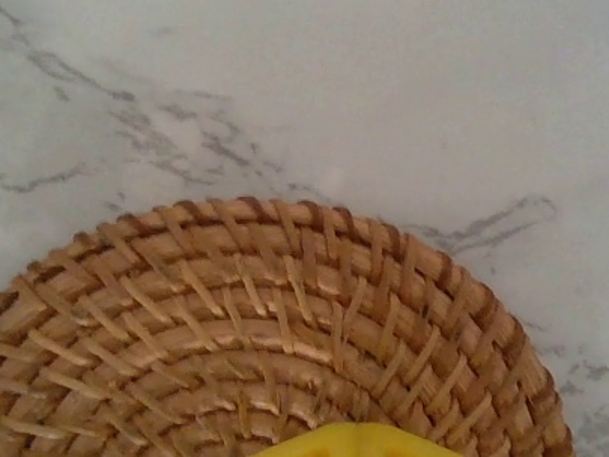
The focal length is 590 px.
Camera distance of the wicker coaster seen at (233, 352), in millimetres?
Approx. 93 millimeters

How far would I have to move to get from the surface at (18, 12) to the wicker coaster seen at (233, 352) in a straight line, in millimetres?
Approx. 64 millimeters

From this vantage point, how far off is the surface at (18, 12), in millimetres?
Approx. 100 millimeters

What's the depth of the surface at (385, 24) in this frame, in millimetres?
Approx. 101 millimeters

Could you work out the distance between the surface at (385, 24) and the surface at (116, 308), in millimetres?
Approx. 64 millimeters

how far away is the surface at (433, 54) from the camera in this shot
(in millimetres)
Approx. 100 millimeters

What's the camera's distance to the surface at (116, 308), in millimetres?
Approx. 92 millimeters

Could you work out the distance between the surface at (433, 54) and the surface at (585, 421), in millimetres?
Approx. 68 millimeters

